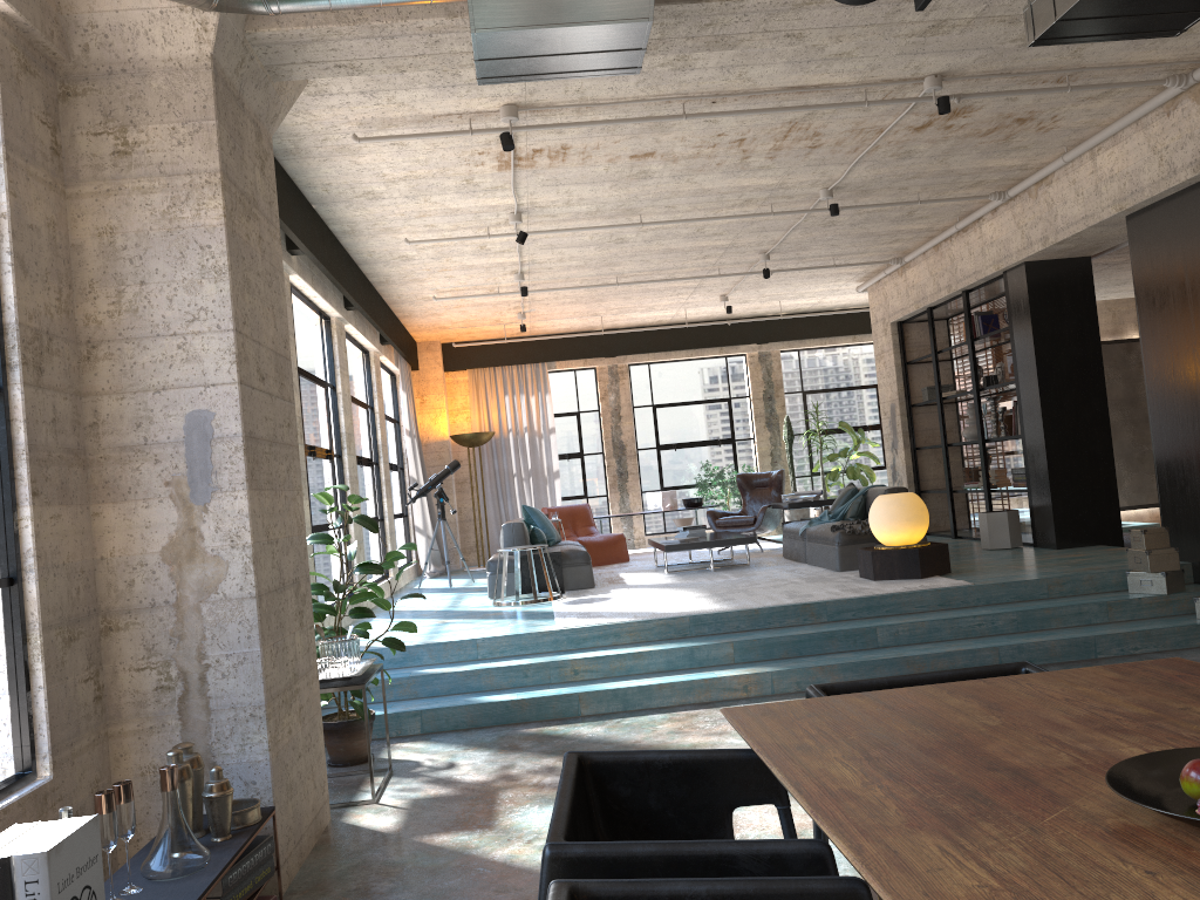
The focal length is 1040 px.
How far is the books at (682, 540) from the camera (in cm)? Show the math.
Edges: (660, 541), (699, 540)
Real size ≈ 39.2 cm
Size in pixels = √((699 - 660)² + (541 - 540)²) = 39 px
Distance = focal length · real size / size in pixels = 1040 · 39.2 / 39 = 1045.3 cm
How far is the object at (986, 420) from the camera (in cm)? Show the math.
Edges: (984, 402), (986, 439)
Real size ≈ 40.9 cm
Size in pixels = √((986 - 984)² + (439 - 402)²) = 37 px
Distance = focal length · real size / size in pixels = 1040 · 40.9 / 37 = 1149.6 cm
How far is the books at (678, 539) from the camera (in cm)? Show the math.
Edges: (661, 538), (700, 540)
Real size ≈ 39.1 cm
Size in pixels = √((700 - 661)² + (540 - 538)²) = 39 px
Distance = focal length · real size / size in pixels = 1040 · 39.1 / 39 = 1042.7 cm
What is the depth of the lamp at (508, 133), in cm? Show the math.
Edges: (509, 103), (508, 153)
Real size ≈ 29.1 cm
Size in pixels = √((509 - 508)² + (153 - 103)²) = 50 px
Distance = focal length · real size / size in pixels = 1040 · 29.1 / 50 = 605.3 cm
